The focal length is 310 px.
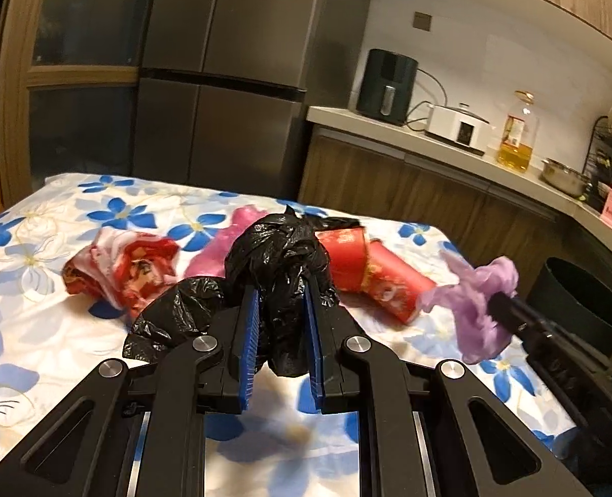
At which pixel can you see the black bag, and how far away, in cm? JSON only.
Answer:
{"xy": [281, 263], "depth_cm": 11.7}

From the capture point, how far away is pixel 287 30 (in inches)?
28.86

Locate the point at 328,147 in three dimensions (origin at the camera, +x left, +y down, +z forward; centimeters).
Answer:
(-7.8, -32.8, 97.8)

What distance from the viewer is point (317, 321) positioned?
9.2cm

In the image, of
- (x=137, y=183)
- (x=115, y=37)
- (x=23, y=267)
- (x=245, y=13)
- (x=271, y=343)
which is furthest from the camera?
(x=115, y=37)

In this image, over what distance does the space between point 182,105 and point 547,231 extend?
1350 mm

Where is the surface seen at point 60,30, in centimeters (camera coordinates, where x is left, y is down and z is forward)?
(84.1, -72.2, 59.8)

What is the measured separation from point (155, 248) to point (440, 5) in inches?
62.99

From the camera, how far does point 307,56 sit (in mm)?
773

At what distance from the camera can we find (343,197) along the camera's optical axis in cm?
103.1

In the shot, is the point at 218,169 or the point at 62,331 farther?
the point at 218,169

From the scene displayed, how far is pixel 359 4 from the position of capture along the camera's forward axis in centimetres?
98.9

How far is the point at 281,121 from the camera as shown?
0.863 m

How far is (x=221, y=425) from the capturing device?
0.586 feet

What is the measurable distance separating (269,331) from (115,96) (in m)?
1.315

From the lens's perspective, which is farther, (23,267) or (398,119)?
(398,119)

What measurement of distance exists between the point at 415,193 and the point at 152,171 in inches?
39.15

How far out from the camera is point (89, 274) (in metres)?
0.191
